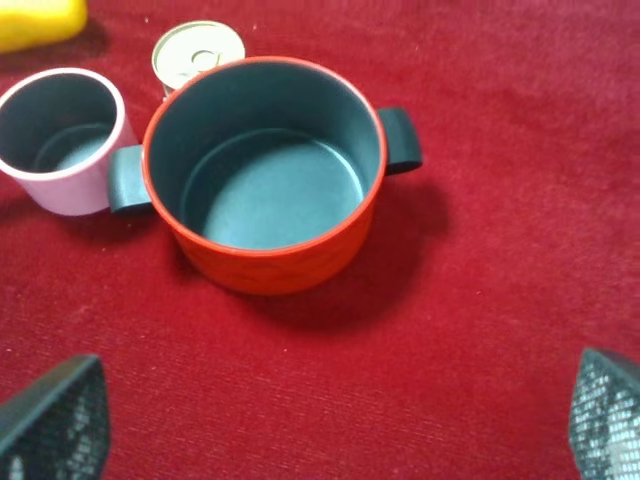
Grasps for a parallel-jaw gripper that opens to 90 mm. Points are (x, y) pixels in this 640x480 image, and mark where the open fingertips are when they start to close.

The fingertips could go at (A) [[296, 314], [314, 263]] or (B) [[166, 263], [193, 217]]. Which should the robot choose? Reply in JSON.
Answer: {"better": "B", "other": "finger_hits_object"}

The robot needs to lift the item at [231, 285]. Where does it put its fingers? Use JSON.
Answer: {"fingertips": [[351, 193], [397, 192]]}

